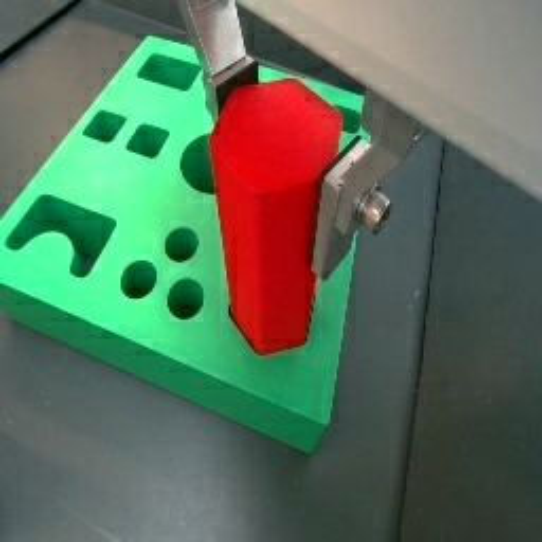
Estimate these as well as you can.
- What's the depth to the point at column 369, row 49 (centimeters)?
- Approximately 7.2cm.
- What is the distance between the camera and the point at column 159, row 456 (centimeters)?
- Approximately 20.8cm.
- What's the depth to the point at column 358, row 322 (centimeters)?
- Approximately 25.7cm.
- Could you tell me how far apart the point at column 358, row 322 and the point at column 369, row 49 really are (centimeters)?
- Approximately 20.3cm.
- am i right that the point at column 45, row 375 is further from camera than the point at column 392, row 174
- No.
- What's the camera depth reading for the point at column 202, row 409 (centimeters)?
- Approximately 22.2cm.
